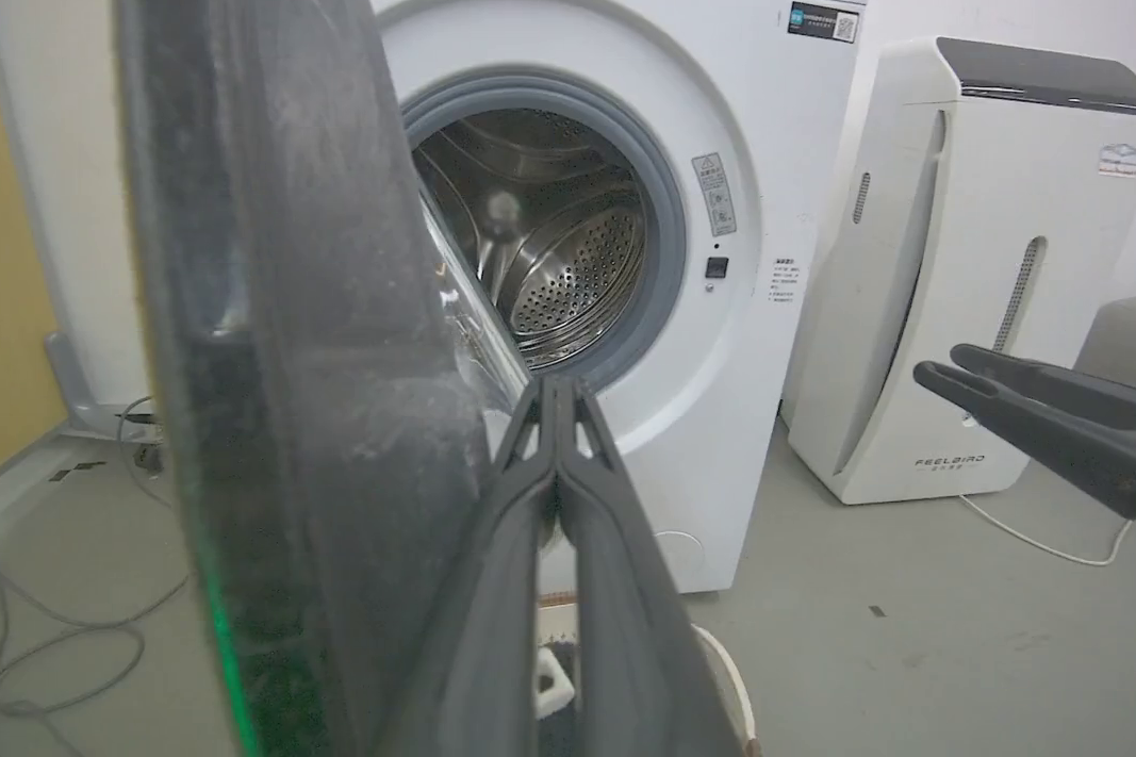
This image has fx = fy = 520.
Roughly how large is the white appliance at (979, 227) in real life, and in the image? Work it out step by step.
Actual span ≈ 73.6 cm
Edge pixels: (896, 499), (1034, 50)
Span in pixels = sqrt((1034 - 896)^2 + (499 - 50)^2) = 470 px
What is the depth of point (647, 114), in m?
0.472
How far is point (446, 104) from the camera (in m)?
0.447
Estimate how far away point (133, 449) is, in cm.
100.1
